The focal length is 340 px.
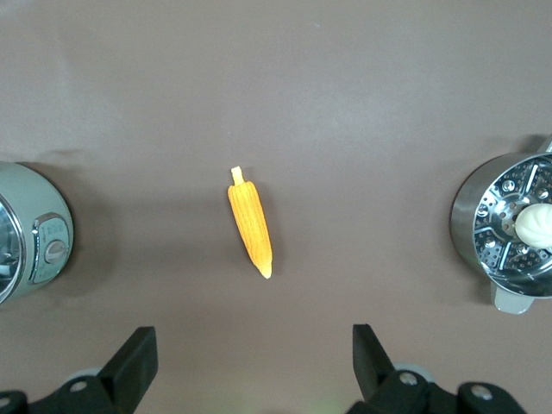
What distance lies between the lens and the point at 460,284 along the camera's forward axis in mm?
624

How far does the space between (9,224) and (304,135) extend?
497 millimetres

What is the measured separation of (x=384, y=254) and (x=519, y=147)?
0.980 feet

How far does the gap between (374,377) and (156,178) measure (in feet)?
1.898

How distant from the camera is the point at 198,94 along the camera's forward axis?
0.590 metres

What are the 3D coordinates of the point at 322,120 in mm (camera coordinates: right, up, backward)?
(77, 155, -587)

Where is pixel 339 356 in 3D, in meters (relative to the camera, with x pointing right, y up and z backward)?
(0.122, -0.295, -0.661)

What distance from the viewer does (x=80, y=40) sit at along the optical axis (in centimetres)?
58.5

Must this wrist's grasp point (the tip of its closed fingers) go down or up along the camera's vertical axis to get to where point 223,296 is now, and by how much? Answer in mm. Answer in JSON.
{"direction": "down", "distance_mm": 112}

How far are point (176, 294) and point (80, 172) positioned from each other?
0.296 m

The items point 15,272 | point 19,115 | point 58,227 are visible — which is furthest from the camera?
point 19,115

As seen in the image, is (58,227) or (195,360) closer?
(58,227)

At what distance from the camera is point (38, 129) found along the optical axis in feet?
2.019

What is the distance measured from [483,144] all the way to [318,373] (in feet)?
1.743

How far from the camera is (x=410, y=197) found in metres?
0.601

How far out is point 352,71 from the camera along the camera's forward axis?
570mm

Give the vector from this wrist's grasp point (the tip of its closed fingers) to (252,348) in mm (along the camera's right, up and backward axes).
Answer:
(-41, -221, -504)

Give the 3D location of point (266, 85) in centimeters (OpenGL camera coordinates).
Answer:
(-2.1, 21.4, -58.2)

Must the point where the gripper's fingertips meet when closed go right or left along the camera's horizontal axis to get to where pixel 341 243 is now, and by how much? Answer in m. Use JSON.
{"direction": "right", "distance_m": 0.130}

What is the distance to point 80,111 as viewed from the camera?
60.6 cm

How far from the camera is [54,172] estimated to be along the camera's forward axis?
2.061 ft

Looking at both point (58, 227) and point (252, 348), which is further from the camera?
point (252, 348)

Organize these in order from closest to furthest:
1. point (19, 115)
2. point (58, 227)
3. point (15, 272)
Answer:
point (15, 272) → point (58, 227) → point (19, 115)

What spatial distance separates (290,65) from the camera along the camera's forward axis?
0.574 metres

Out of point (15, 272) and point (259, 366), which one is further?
point (259, 366)

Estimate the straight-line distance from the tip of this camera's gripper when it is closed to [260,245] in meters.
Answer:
0.426

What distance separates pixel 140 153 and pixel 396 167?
0.466 m
